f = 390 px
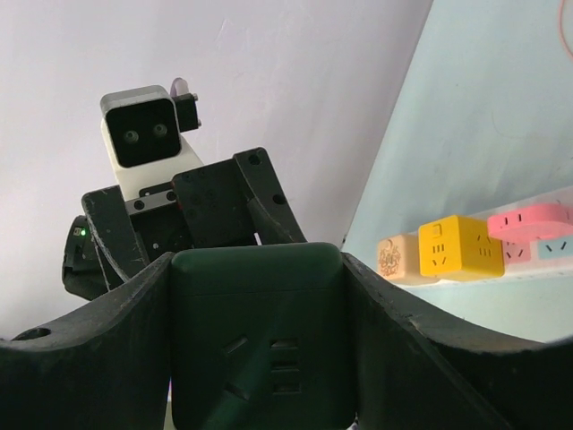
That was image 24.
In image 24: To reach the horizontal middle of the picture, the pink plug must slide left.
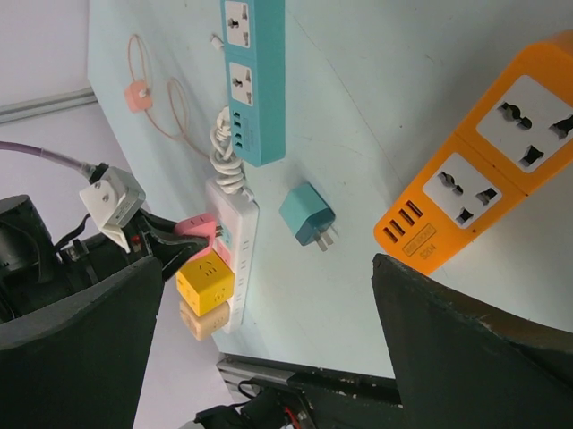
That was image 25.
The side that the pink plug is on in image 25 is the left.
